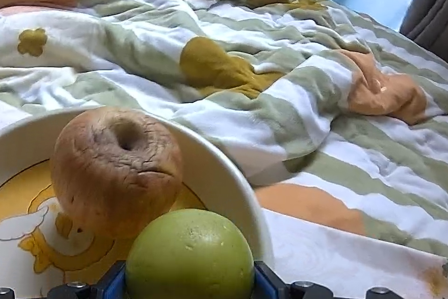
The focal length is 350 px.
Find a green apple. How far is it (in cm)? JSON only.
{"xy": [189, 266], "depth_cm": 11.6}
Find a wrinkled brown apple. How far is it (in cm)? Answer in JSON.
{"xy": [116, 164], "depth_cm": 15.5}
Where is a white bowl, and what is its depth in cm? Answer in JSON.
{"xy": [22, 145], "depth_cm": 20.8}
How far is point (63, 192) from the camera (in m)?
0.161
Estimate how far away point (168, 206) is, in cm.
17.1
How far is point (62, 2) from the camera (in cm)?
68.3
